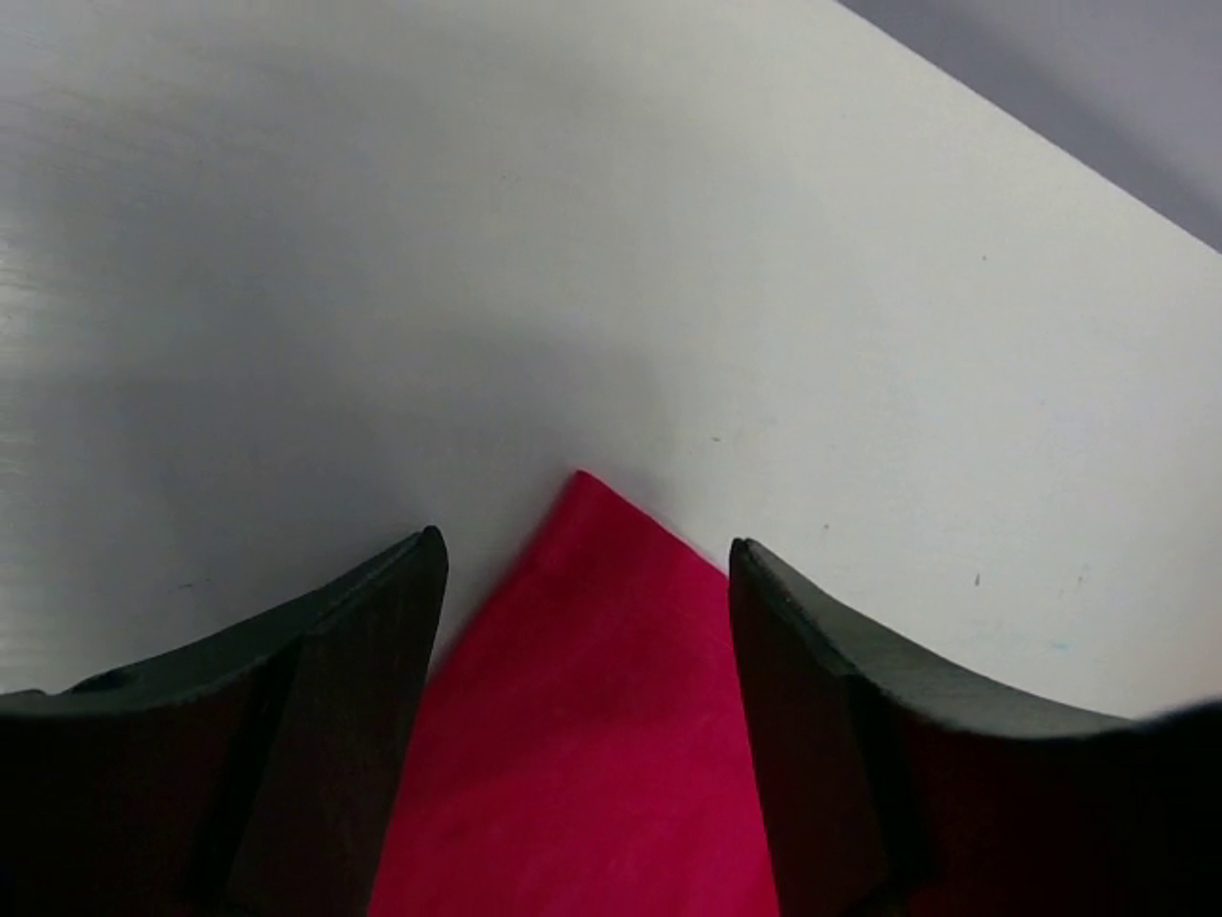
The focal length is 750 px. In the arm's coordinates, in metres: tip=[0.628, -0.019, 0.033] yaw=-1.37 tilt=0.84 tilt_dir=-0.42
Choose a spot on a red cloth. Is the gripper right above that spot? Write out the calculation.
Red cloth: pixel (579, 782)
Where the gripper would land: (533, 525)
Gap right in the picture ≈ 0.012 m
Gap up in the picture ≈ -0.072 m
Picture right, in the arm's axes = (cos(yaw), sin(yaw)) = (cos(-1.37), sin(-1.37)) = (0.199, -0.980)
Picture up, in the arm's axes = (-sin(yaw), cos(yaw)) = (0.980, 0.199)
Move = gap right × picture right + gap up × picture up = 0.012 × (0.199, -0.980) + (-0.072) × (0.980, 0.199) = (-0.068, -0.026) m
Goal = tip + move = (0.628, -0.019) + (-0.068, -0.026) = (0.560, -0.045) m
Distance to move = √((-0.068)² + (-0.026)²) = 0.073 m
Lined up (within 0.02 m)? 0.073 ≥ 0.02, so no
